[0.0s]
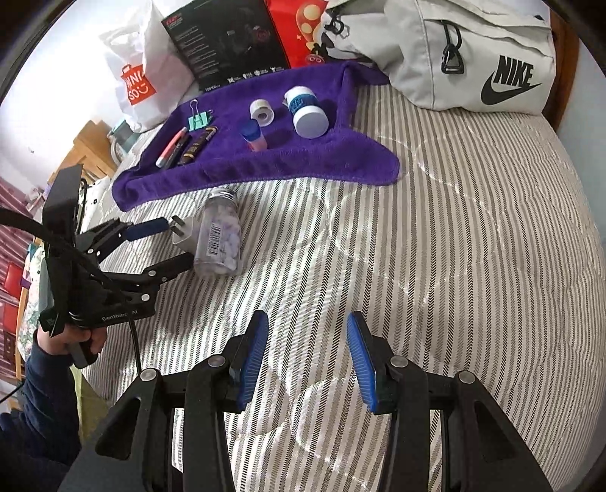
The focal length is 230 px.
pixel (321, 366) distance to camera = 5.8 inches.
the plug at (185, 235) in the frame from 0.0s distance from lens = 7.7 inches.
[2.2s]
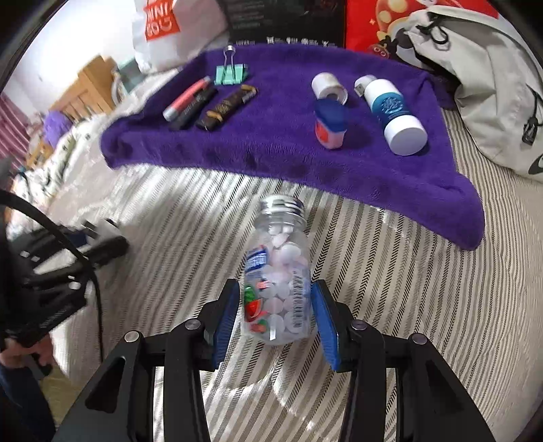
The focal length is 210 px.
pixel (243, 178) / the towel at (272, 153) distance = 1.7 inches.
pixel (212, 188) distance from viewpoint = 6.5 inches.
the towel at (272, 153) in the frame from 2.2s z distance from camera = 5.0 inches.
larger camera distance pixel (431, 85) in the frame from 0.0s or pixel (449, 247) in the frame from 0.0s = Pixel (431, 85) in the frame from 0.0s.
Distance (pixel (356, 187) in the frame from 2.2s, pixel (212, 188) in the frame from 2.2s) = 4.4 inches.
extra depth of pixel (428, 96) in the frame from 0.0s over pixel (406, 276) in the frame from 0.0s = 1.6 inches.
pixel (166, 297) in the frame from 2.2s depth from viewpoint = 5.3 inches.
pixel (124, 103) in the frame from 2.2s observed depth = 11.6 inches.
